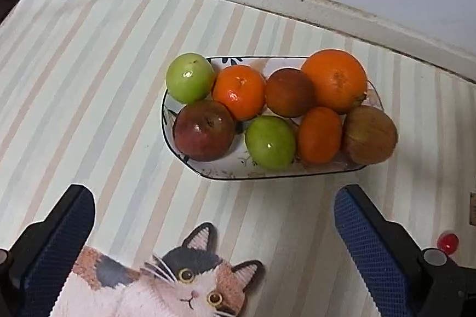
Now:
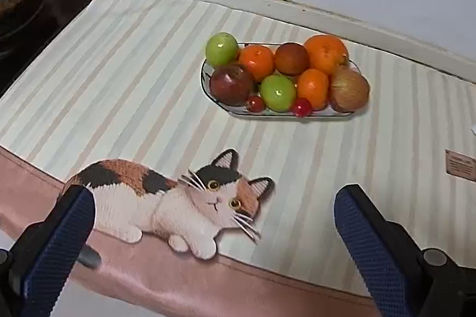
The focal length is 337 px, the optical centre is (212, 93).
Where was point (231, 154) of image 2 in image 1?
[207, 229]
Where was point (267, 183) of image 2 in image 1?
[255, 268]
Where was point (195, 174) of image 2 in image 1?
[162, 261]
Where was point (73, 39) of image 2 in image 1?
[0, 53]
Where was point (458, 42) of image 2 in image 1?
out of view
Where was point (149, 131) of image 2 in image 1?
[98, 198]
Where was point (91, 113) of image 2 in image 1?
[25, 170]
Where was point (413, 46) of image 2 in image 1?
[439, 51]
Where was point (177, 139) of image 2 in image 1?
[135, 210]
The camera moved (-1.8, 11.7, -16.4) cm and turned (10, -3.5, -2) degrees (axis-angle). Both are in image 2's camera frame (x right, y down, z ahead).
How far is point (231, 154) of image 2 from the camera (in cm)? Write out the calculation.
In image 1: (207, 229)
Lens distortion: too large to triangulate
Estimated depth ≈ 47.5 cm
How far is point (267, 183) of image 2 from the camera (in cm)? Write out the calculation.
In image 1: (255, 268)
Lens distortion: too large to triangulate
Estimated depth ≈ 44.5 cm
